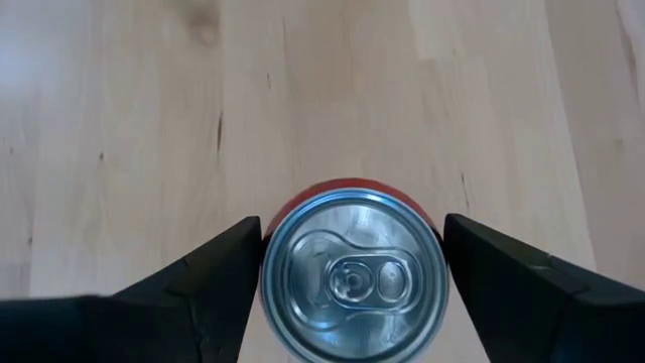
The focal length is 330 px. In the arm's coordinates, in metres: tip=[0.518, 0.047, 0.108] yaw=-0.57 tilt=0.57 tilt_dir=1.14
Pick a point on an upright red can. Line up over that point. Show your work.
Upright red can: pixel (353, 272)
Spot straight below the gripper: (353, 238)
Offset right in the picture ≈ 0.000 m
Offset up in the picture ≈ -0.011 m
Picture right, in the arm's axes = (cos(yaw), sin(yaw)) = (cos(-0.57), sin(-0.57)) = (0.842, -0.540)
Picture up, in the arm's axes = (-sin(yaw), cos(yaw)) = (0.540, 0.842)
Move = offset right × picture right + offset up × picture up = 0.000 × (0.842, -0.540) + (-0.011) × (0.540, 0.842) = (-0.006, -0.009) m
New position = tip + move = (0.518, 0.047) + (-0.006, -0.009) = (0.512, 0.038) m
Length of the move = √((-0.006)² + (-0.009)²) = 0.011 m
Lined up before moving (within 0.02 m)? 0.011 < 0.02, so yes
